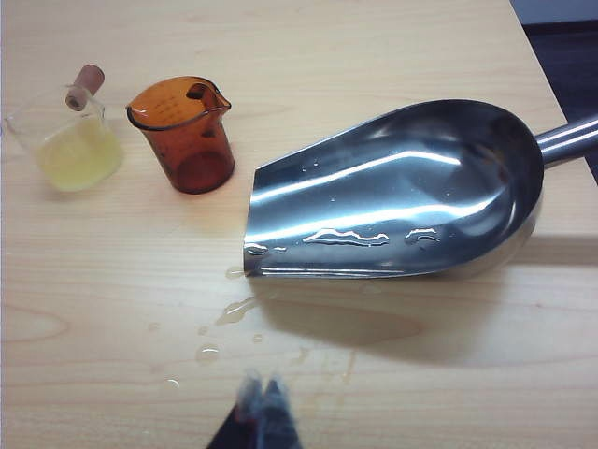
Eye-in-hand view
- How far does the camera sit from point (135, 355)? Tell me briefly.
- Point (135, 355) lies at roughly 23.2 cm from the camera.
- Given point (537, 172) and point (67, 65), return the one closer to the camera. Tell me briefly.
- Of point (537, 172) and point (67, 65), the lower depth value goes to point (537, 172).
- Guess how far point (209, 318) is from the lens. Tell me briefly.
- Point (209, 318) is at a depth of 24.2 cm.
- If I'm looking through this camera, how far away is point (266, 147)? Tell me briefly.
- Looking through the camera, point (266, 147) is about 33.4 cm away.
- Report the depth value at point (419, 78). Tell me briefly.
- The distance between the lens and point (419, 78) is 36.6 cm.
